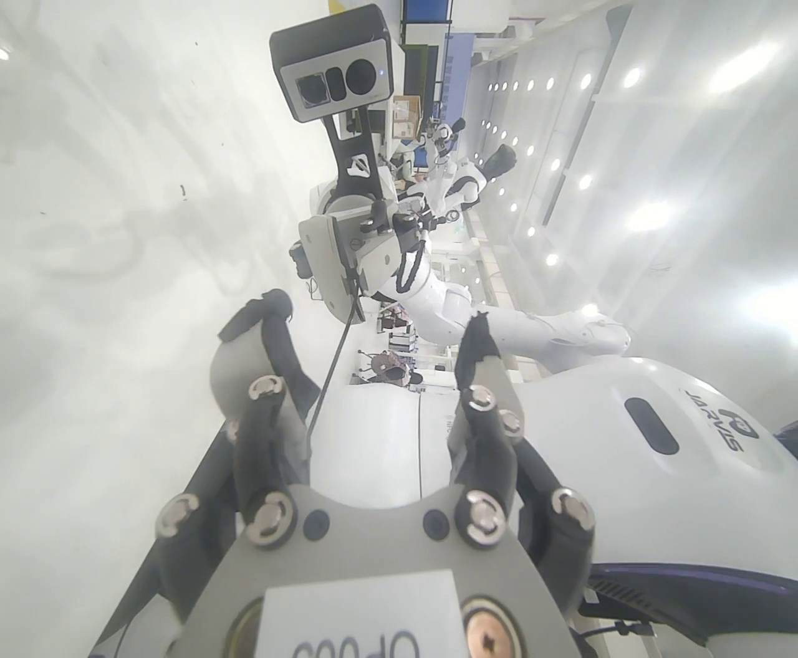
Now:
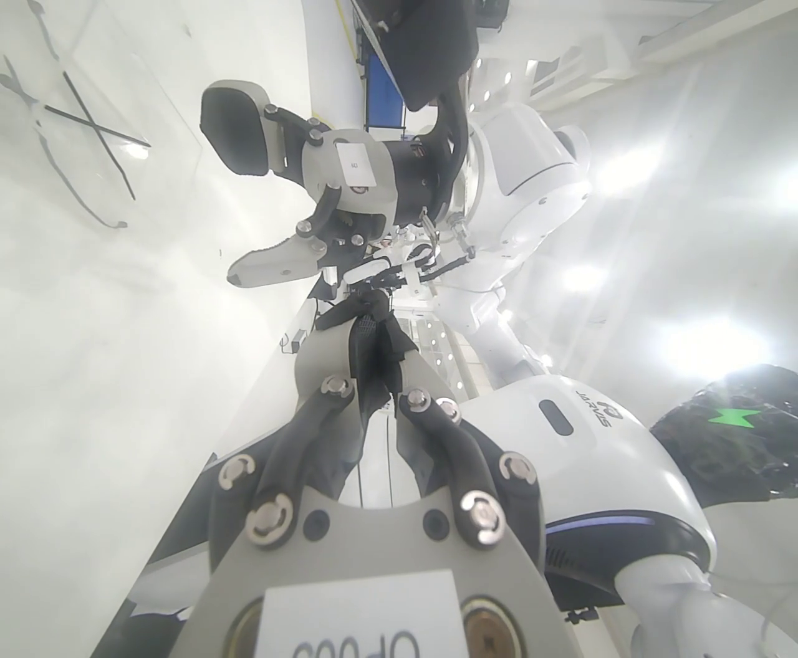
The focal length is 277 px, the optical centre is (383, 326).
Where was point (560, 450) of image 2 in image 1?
[658, 475]
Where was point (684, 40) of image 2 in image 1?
out of view
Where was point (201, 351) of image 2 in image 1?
[169, 340]
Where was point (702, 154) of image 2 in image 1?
out of view
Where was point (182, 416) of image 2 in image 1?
[149, 431]
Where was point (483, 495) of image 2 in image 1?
on the gripper
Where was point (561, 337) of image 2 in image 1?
[611, 286]
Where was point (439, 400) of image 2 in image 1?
moved
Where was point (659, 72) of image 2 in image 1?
out of view
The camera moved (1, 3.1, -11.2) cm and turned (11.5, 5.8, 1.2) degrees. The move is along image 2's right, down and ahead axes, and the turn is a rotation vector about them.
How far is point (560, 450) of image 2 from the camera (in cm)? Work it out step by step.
Match in image 1: (658, 475)
Lens distortion: small
Corrected for the turn = (658, 475) rotated by (-11.5, -5.8, -1.2) degrees = (642, 531)
Shift in x = 642 - 560 = 82 px
Pixels from centre = 642 - 383 = 259 px
Depth = (focal length · move right - pixels from centre · move ahead) / shift = (277 · 1 - 259 · (-11.2)) / 82 = (277 - (-2900.8)) / 82 = 3177.8 / 82 = 38.8 cm
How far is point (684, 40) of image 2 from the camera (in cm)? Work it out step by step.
Match in image 1: out of view, so can't triangulate
Depth by eye ≈ 328.6 cm
